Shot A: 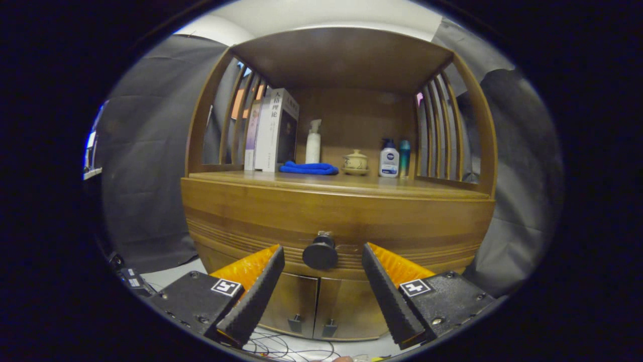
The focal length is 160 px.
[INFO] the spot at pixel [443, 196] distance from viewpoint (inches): 6.4
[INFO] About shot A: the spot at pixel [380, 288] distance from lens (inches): 3.3
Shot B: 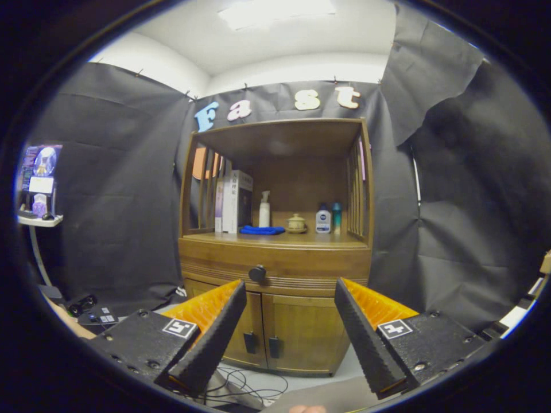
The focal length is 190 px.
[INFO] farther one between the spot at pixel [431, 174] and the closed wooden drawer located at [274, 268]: spot at pixel [431, 174]
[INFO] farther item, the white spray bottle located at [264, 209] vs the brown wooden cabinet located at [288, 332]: white spray bottle
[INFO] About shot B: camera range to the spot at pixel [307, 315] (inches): 15.8
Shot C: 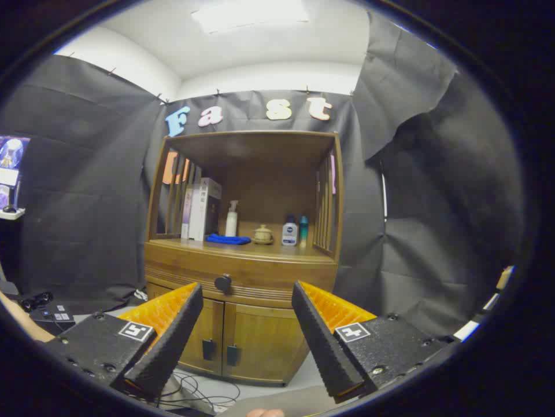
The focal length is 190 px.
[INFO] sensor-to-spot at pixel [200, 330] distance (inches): 15.7
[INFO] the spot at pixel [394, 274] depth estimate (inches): 29.6
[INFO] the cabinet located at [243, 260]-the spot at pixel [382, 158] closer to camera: cabinet located at [243, 260]
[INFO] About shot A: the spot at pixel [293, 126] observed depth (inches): 19.2
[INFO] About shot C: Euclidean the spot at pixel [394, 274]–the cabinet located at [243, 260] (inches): 31.6
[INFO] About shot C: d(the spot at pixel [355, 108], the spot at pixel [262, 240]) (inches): 53.3
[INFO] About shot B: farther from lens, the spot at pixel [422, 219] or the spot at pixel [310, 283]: spot at pixel [422, 219]
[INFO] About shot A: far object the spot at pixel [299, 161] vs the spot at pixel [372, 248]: spot at pixel [299, 161]
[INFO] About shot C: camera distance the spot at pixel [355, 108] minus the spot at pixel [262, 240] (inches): 18.3
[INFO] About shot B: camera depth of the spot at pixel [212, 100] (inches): 59.4
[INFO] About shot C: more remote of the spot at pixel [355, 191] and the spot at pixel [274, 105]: spot at pixel [274, 105]
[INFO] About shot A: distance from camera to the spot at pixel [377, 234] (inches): 6.8
